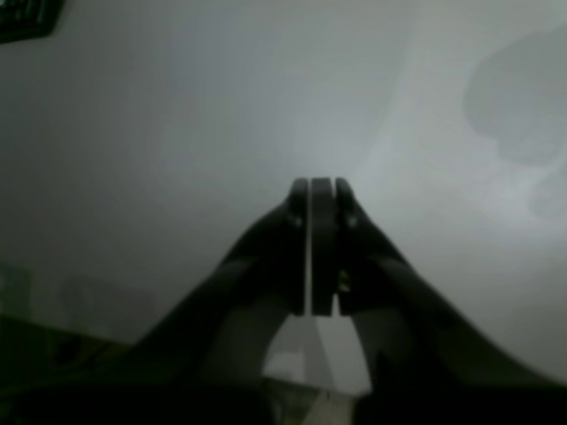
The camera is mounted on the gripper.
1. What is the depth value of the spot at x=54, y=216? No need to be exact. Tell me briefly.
Roughly 31 centimetres from the viewpoint.
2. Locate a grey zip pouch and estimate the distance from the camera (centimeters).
The camera can't see the grey zip pouch from here.
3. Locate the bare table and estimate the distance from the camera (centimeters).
x=111, y=147, 30 centimetres
